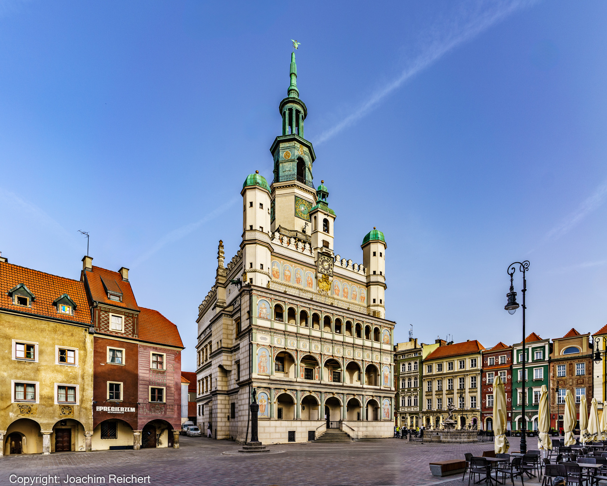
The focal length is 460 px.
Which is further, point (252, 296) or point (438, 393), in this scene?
point (438, 393)

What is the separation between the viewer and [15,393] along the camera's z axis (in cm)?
2731

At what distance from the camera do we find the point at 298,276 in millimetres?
49438

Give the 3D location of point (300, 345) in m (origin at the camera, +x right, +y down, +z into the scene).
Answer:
(-0.33, 10.12, 45.56)

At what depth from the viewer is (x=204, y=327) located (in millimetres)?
62438

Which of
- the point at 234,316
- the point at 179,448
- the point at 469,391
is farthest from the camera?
the point at 469,391

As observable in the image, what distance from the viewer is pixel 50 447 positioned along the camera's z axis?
28281 mm

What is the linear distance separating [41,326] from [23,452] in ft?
24.8

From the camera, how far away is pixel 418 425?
7812 cm

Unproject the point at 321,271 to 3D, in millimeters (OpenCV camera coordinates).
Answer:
(1977, 3129, 51281)

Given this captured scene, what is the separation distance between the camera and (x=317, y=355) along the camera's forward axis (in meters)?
47.0

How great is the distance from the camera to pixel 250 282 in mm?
44688

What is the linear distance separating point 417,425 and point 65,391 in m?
63.6

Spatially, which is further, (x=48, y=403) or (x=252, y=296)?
(x=252, y=296)

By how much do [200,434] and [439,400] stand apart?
40.7m

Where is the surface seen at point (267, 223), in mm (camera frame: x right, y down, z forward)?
(-3735, -1972, 47531)

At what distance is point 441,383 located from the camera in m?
76.9

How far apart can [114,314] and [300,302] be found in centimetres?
1864

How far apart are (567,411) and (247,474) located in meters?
19.8

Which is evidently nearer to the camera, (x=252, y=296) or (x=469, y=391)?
(x=252, y=296)

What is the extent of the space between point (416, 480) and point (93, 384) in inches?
907

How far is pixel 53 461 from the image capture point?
23797 mm

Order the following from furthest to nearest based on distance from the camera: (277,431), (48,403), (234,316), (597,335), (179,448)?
(597,335), (234,316), (277,431), (179,448), (48,403)
